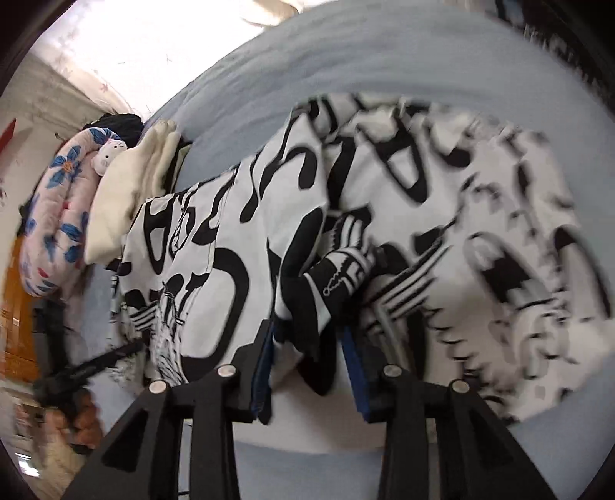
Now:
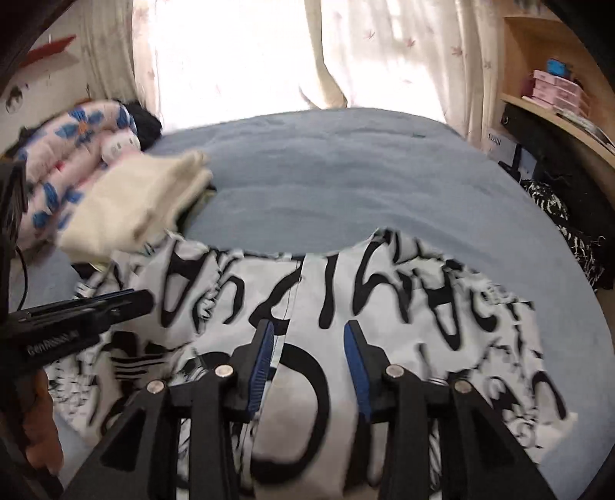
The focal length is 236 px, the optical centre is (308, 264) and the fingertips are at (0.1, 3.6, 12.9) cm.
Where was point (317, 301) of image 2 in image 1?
[244, 199]
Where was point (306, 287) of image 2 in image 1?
[237, 189]
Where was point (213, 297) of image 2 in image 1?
[178, 232]
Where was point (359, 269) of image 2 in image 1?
[279, 150]
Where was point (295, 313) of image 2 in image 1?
[224, 217]
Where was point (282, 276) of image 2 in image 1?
[219, 188]
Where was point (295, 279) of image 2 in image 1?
[229, 185]
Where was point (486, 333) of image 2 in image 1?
[458, 172]
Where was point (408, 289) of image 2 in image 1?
[351, 149]
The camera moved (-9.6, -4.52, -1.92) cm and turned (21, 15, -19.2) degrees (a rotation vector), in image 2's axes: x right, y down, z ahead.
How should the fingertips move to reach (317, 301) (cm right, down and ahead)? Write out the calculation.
Match in image 1: (244, 199)
Lens distortion: small
With the camera's turn undone = (244, 199) rotated by (-21, -15, 19.2) degrees = (190, 255)
Disparity in x = 190 - 317 = -127 px
Pixels from centre = 190 - 308 = -118 px
Depth = (focal length · move right - pixels from centre · move ahead) / disparity = (236 · (-9.6) - (-118) · (-1.92)) / (-127) = (-2265.6 - 226.56) / (-127) = -2492.16 / (-127) = 19.6 cm
Right of the camera = (x - centre x) · depth / focal length = (317 - 308) · 19.6 / 236 = 0.7 cm
Down from the camera = (y - centre y) · depth / focal length = (301 - 264) · 19.6 / 236 = 3.1 cm
From the fingertips = (right, down, depth) - fingertips = (0.7, 3.1, 19.6) - (0.1, 3.6, 12.9) = (0.6, -0.5, 6.7) cm
Between the fingers? no
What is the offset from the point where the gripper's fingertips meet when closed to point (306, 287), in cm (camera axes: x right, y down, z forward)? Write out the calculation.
Match in image 1: (237, 189)
Lens distortion: small
With the camera's turn undone = (237, 189) rotated by (-21, -15, 19.2) degrees = (187, 243)
Disparity in x = 187 - 306 = -119 px
Pixels from centre = 187 - 308 = -121 px
Depth = (focal length · move right - pixels from centre · move ahead) / disparity = (236 · (-9.6) - (-121) · (-1.92)) / (-119) = (-2265.6 - 232.32) / (-119) = -2497.92 / (-119) = 21.0 cm
Right of the camera = (x - centre x) · depth / focal length = (306 - 308) · 21.0 / 236 = -0.2 cm
Down from the camera = (y - centre y) · depth / focal length = (287 - 264) · 21.0 / 236 = 2.0 cm
From the fingertips = (right, down, depth) - fingertips = (-0.2, 2.0, 21.0) - (0.1, 3.6, 12.9) = (-0.3, -1.6, 8.1) cm
Between the fingers? no
